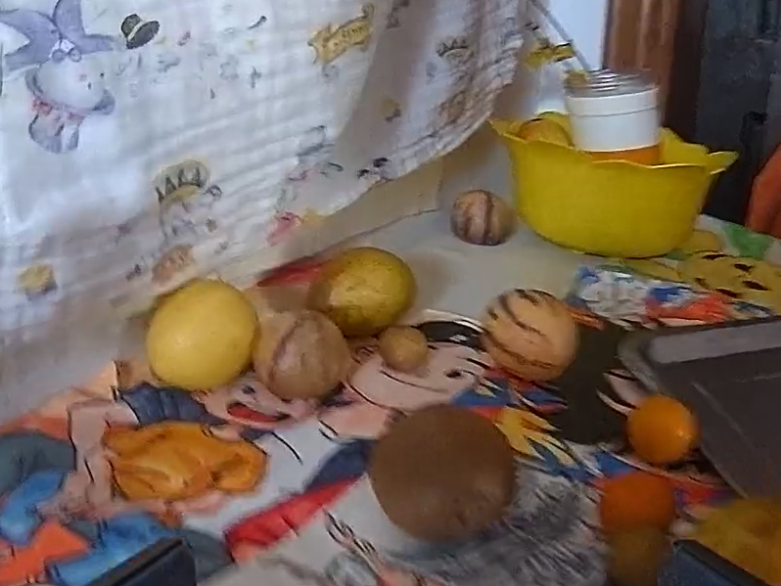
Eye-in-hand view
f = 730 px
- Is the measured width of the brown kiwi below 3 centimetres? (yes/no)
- no
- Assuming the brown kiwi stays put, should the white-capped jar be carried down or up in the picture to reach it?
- down
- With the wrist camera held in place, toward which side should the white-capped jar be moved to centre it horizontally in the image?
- left
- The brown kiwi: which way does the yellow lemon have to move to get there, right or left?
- right
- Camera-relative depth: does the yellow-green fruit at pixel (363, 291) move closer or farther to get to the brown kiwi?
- closer
